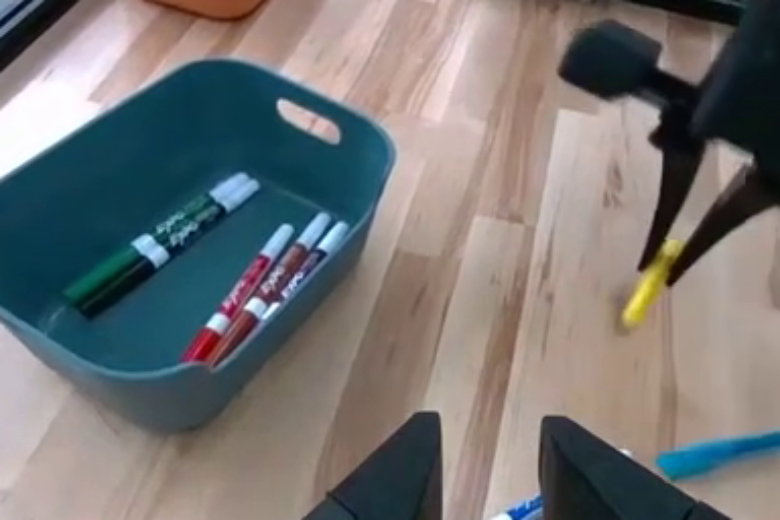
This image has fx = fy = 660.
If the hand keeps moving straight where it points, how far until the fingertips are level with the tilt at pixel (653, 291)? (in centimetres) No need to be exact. About 27 cm
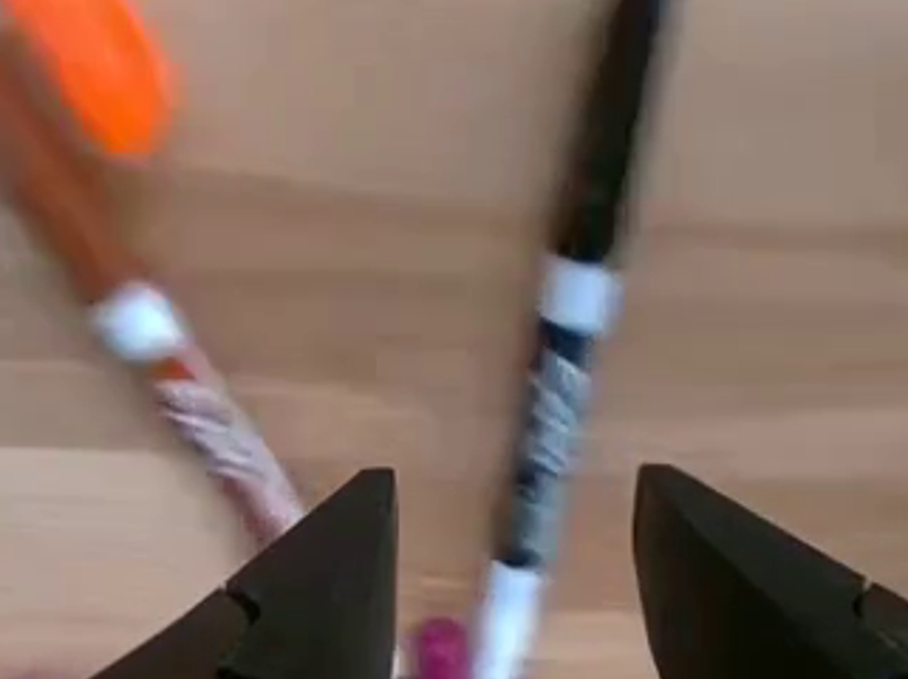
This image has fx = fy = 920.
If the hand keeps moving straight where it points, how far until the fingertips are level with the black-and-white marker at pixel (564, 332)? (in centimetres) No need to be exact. About 6 cm
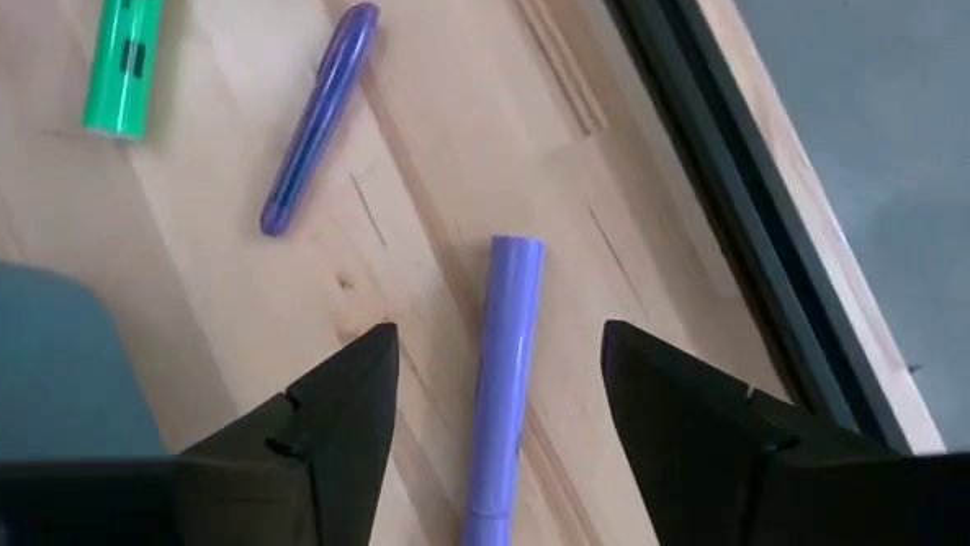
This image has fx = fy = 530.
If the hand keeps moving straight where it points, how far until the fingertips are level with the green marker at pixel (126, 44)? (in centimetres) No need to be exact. About 9 cm
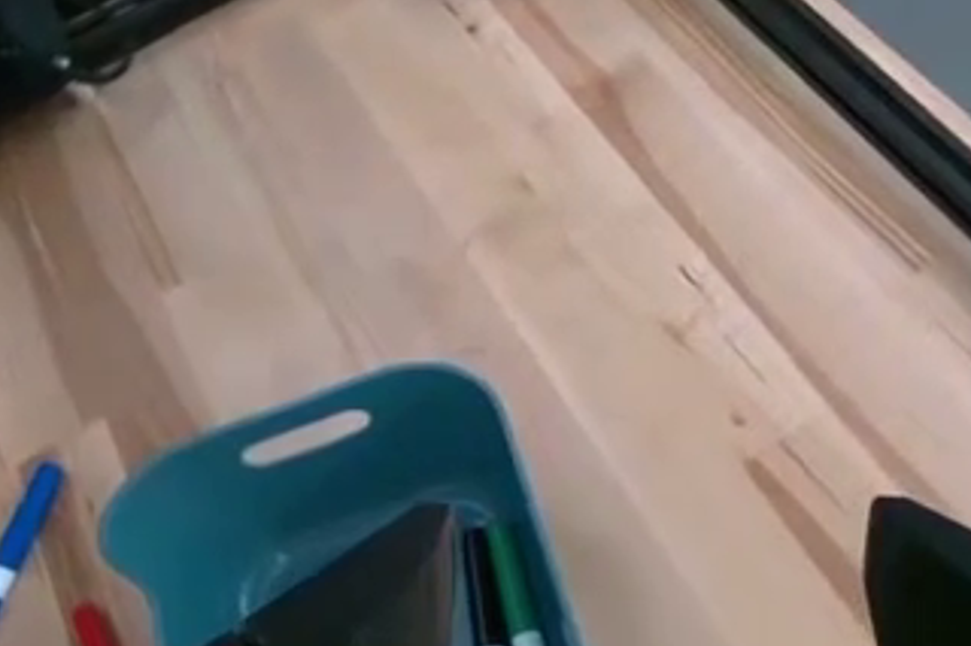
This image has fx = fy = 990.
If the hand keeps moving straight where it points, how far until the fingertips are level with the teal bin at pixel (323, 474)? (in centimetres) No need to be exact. About 24 cm
